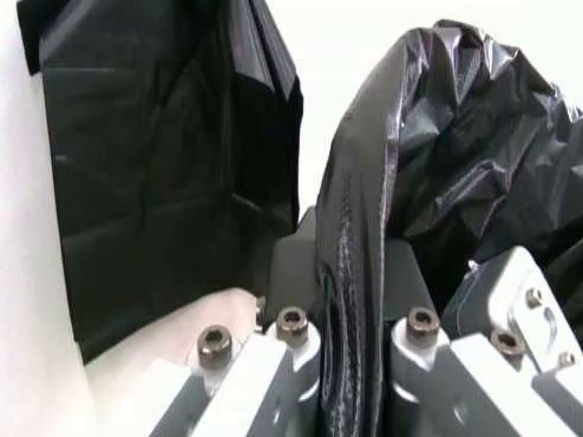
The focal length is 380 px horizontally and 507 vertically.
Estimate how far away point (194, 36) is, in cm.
42.0
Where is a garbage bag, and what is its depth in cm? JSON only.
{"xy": [157, 49], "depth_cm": 39.9}
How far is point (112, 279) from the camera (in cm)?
43.0
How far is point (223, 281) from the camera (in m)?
0.542
